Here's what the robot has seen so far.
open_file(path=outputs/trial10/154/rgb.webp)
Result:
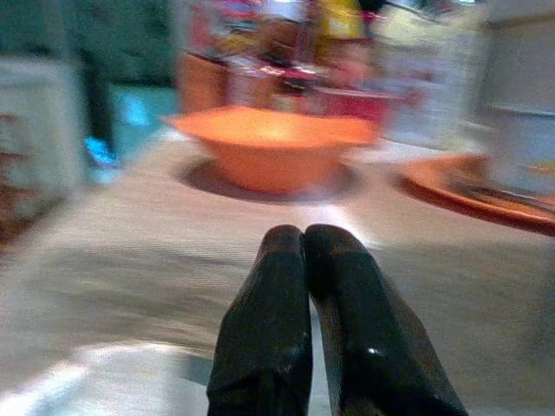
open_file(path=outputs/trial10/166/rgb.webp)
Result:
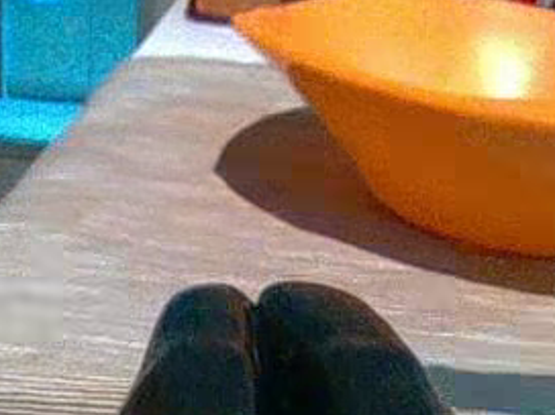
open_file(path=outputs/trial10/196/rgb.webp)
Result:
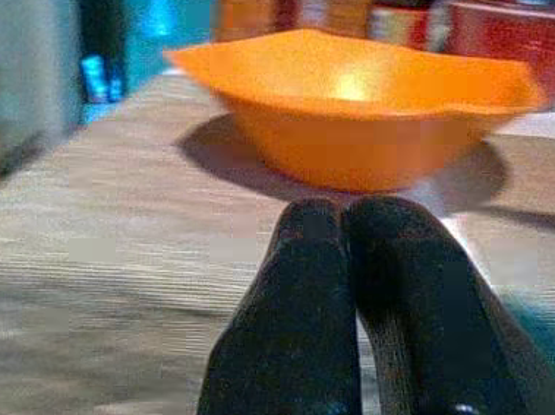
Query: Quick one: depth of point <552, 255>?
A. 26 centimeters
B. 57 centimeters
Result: A. 26 centimeters
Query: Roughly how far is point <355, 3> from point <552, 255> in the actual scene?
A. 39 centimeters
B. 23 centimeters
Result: A. 39 centimeters
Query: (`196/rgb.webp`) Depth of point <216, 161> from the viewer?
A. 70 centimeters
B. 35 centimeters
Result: B. 35 centimeters
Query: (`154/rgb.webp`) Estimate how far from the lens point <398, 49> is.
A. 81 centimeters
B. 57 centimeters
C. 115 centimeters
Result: B. 57 centimeters
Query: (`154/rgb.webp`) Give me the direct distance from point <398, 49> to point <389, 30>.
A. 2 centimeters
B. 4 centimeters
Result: B. 4 centimeters
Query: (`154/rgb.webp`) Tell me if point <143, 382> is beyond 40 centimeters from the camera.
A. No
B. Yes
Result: A. No
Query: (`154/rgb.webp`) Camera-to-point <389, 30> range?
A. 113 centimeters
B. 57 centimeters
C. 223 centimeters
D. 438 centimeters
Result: B. 57 centimeters
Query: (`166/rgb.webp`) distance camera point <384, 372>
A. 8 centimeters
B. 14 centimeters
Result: A. 8 centimeters
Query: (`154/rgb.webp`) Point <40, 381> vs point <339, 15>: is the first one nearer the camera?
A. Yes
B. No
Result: A. Yes
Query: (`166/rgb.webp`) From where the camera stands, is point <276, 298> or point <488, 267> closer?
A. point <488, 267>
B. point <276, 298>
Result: B. point <276, 298>
